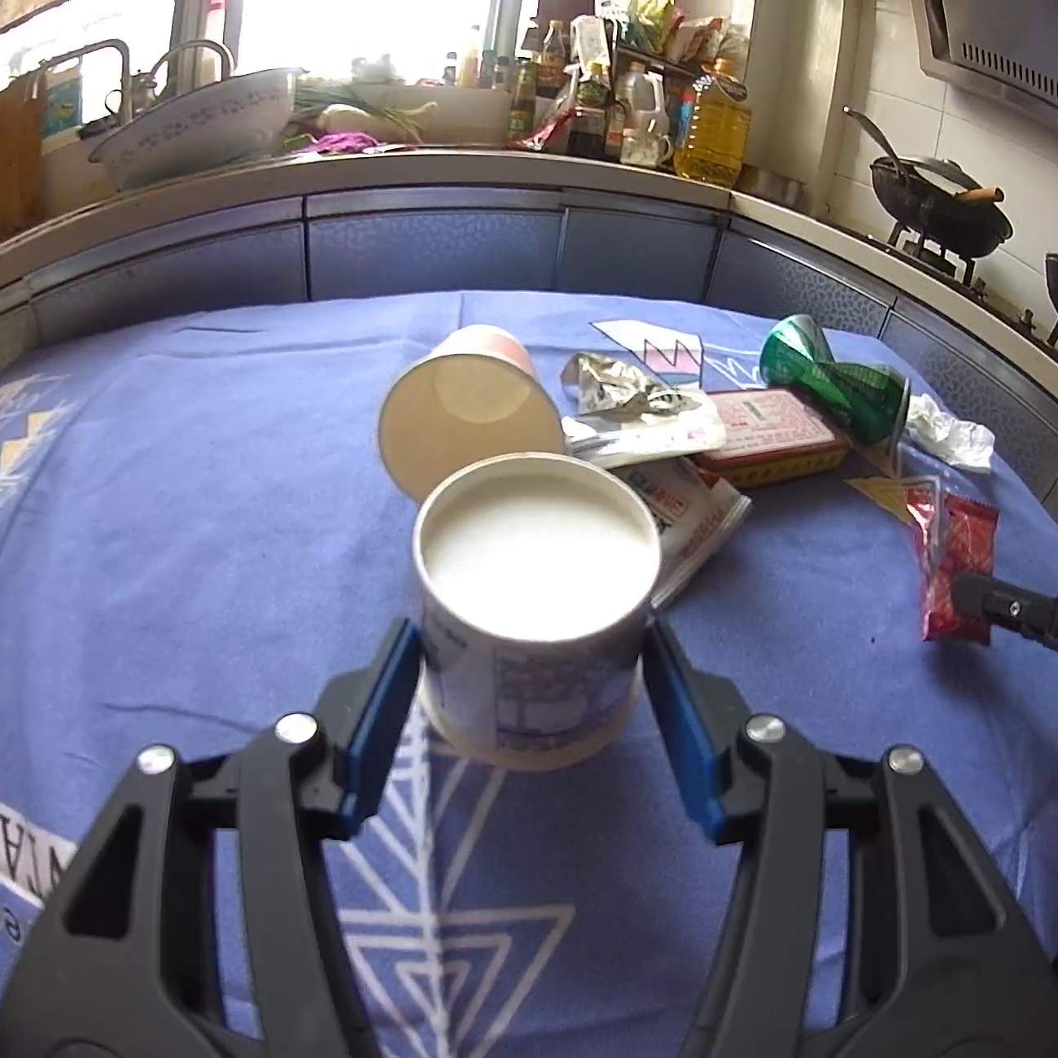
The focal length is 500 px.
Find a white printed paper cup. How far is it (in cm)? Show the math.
Pixel: (535, 561)
Edges: (421, 618), (650, 604)
Apparent span = sqrt((650 - 421)^2 + (618 - 604)^2) = 229 px
Actual span: about 4.6 cm
Depth = focal length * actual span / apparent span = 500 * 4.6 / 229 = 10.0 cm
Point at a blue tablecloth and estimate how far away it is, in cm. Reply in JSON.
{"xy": [156, 504], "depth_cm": 19.7}
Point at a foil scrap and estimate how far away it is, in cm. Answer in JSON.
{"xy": [619, 383], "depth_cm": 24.5}
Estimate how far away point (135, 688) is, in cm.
13.5
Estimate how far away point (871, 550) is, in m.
0.226
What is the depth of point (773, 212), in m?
0.702
